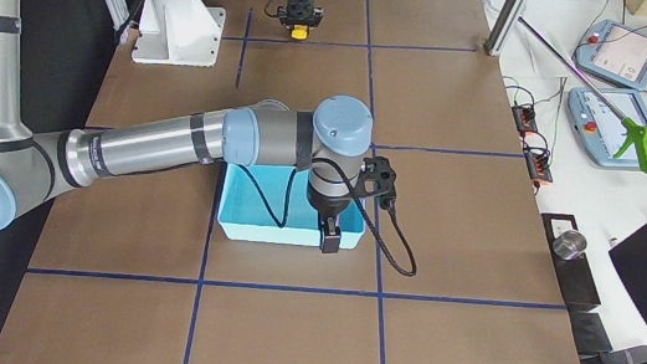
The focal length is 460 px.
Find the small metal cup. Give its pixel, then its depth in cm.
(570, 244), 109.1 cm
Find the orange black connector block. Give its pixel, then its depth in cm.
(538, 160), 128.5 cm
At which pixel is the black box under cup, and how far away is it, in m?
(576, 282), 1.062 m
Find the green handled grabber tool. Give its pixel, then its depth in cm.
(640, 134), 123.9 cm
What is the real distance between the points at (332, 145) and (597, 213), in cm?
104.5
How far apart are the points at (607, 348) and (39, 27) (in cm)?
154.5
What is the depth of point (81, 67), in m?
1.45
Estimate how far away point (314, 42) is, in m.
1.47
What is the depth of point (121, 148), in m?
0.72
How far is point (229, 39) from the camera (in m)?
1.47
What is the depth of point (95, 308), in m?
0.99
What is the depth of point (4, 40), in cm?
57.6
